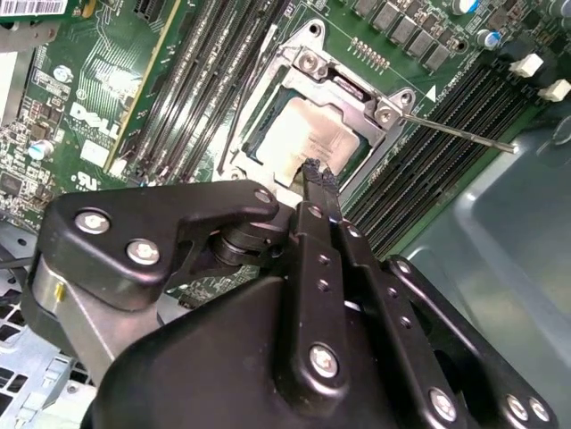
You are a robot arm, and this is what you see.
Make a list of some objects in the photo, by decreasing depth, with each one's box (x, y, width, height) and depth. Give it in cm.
1. cylindrical capacitor: [28, 139, 26, 22], 18.4 cm
2. green motherboard: [0, 0, 571, 257], 17.7 cm
3. white plastic connector: [538, 79, 33, 23], 15.7 cm
4. cylindrical capacitor: [476, 29, 25, 21], 15.6 cm
5. white plastic connector: [509, 54, 34, 24], 15.1 cm

